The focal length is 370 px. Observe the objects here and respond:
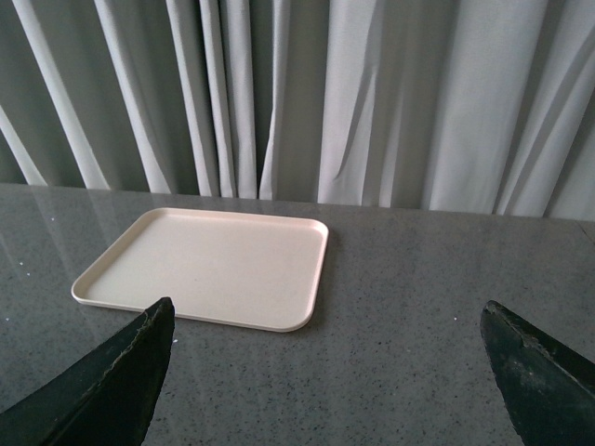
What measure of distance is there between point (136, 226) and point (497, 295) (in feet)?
1.729

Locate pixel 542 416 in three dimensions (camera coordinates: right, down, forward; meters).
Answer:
(0.052, 0.040, 0.078)

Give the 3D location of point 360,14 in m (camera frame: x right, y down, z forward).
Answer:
(0.077, -0.262, 0.452)

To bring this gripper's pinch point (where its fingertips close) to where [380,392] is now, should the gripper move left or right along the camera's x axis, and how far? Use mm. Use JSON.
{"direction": "right", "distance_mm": 69}

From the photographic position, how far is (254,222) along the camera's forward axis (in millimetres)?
603

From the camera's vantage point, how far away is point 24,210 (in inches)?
25.85

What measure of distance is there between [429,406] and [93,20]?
69.1 cm

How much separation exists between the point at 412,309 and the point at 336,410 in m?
0.158

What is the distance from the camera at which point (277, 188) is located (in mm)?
665

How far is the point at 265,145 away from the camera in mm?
620

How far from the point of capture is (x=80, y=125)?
0.638 metres

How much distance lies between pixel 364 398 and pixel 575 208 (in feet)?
1.587

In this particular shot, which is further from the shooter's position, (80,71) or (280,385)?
(80,71)

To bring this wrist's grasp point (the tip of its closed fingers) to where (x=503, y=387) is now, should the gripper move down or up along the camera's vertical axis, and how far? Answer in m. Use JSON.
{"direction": "down", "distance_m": 0.017}

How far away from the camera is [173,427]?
0.317 m

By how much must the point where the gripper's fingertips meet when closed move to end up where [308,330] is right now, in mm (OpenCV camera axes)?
(3, 91, 307)

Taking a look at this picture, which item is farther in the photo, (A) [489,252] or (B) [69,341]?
(A) [489,252]

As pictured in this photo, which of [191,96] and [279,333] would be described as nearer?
[279,333]

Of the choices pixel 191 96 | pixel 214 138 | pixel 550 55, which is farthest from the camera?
pixel 214 138

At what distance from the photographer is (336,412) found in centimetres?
32.6

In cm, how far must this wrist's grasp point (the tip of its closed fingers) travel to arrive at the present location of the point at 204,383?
29.9

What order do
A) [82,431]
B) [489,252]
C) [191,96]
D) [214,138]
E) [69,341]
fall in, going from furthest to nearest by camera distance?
[214,138] > [191,96] > [489,252] > [69,341] > [82,431]

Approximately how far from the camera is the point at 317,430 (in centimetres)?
31.3

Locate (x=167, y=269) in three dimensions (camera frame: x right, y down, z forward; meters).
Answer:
(-0.178, 0.058, 0.505)

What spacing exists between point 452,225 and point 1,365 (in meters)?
0.606

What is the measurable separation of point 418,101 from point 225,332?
0.418 meters

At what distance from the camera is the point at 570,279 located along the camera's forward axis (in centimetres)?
47.3
